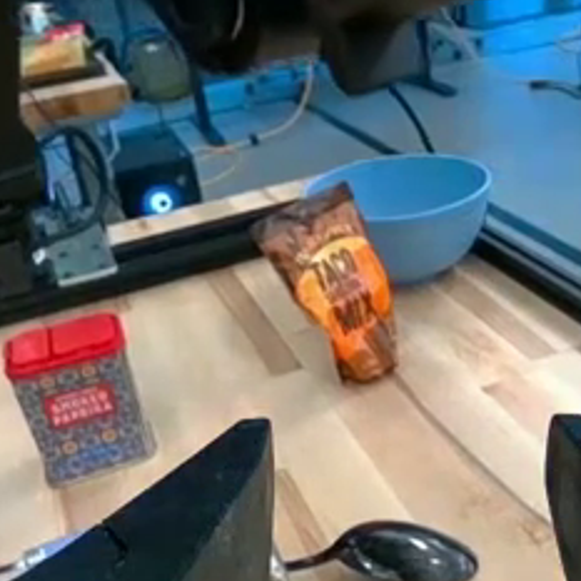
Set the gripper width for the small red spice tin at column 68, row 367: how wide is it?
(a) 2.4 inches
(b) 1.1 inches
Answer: a
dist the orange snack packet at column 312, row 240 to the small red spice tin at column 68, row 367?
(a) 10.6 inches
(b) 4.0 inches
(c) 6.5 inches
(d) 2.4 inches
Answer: c
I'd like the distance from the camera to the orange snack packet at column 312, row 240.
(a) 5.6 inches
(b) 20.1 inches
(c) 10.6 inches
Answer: b
